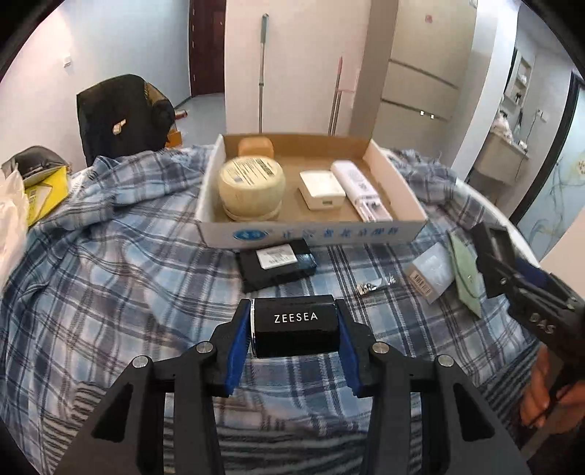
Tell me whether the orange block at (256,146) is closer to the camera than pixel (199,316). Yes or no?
no
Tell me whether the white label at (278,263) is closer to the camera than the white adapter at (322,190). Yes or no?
yes
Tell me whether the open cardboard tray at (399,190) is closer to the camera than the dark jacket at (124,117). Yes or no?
yes
